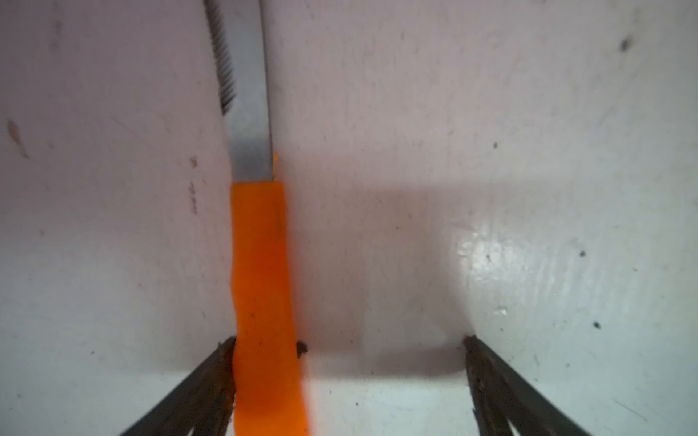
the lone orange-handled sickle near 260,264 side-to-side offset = 29 mm to the left.
